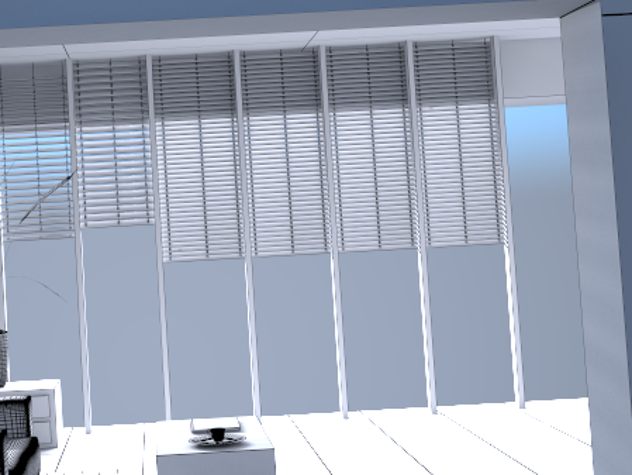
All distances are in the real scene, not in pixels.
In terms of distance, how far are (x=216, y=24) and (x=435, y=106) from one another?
22.6 ft

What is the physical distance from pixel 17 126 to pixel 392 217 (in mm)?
3242

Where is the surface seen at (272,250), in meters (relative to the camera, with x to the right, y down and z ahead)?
(-0.37, 0.10, 10.31)

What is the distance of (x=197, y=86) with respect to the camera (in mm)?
10229

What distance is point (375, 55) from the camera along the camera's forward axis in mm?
10410

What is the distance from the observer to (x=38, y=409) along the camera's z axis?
9.36m

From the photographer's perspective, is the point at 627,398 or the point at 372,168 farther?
the point at 372,168

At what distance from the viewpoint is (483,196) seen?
416 inches

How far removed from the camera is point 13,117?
1022 centimetres

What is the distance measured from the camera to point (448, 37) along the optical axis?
10337 mm

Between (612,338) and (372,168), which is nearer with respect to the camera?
(612,338)

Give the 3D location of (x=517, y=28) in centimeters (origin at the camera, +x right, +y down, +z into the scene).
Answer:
(160, -168, 1014)

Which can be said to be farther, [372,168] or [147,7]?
[372,168]

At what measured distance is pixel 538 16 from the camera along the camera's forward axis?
4024 millimetres

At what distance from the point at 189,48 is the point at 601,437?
654cm

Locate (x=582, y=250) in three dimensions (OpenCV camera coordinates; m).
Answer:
(0.83, 0.04, 4.05)

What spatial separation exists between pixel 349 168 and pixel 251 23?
6.66 meters

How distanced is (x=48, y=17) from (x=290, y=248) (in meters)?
6.53

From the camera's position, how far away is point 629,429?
148 inches

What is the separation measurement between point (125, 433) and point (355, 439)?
191cm

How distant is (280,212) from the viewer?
10.3 metres
